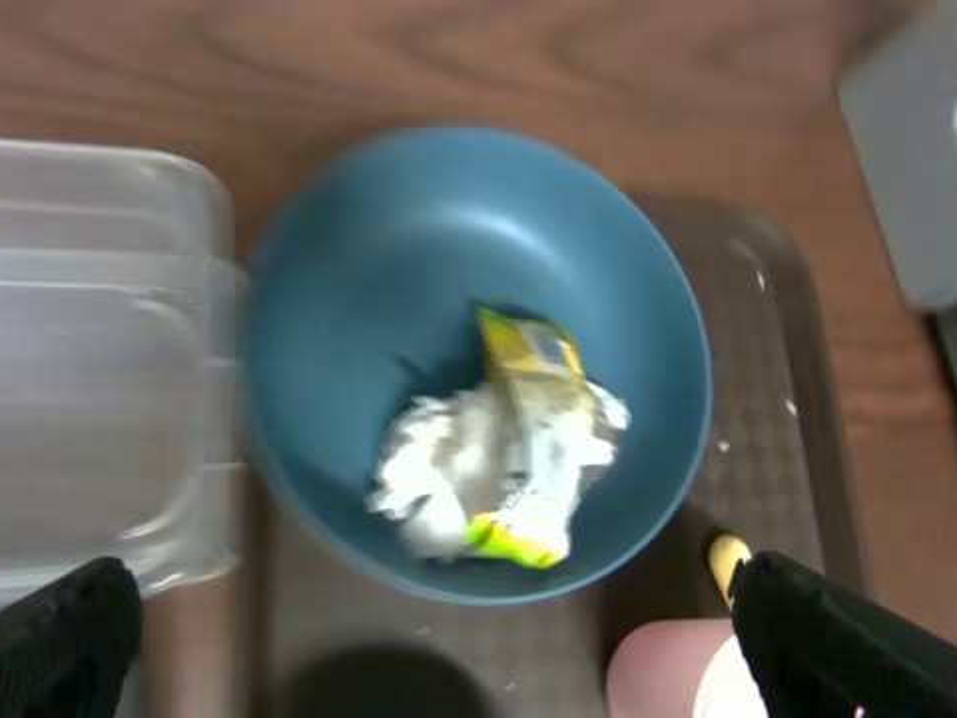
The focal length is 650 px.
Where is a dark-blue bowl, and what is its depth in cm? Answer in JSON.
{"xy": [455, 220], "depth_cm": 31.9}
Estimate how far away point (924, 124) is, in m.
0.369
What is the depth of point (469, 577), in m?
0.248
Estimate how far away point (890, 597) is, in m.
0.332
